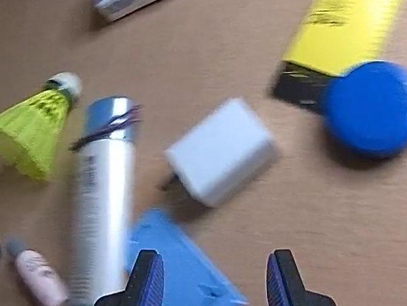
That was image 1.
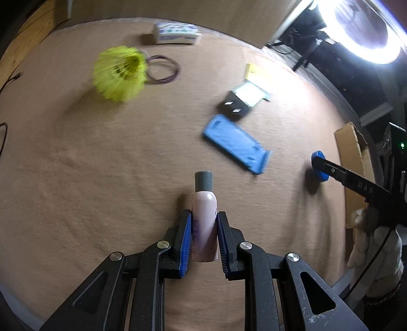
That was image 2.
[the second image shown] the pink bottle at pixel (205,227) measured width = 0.018 m.
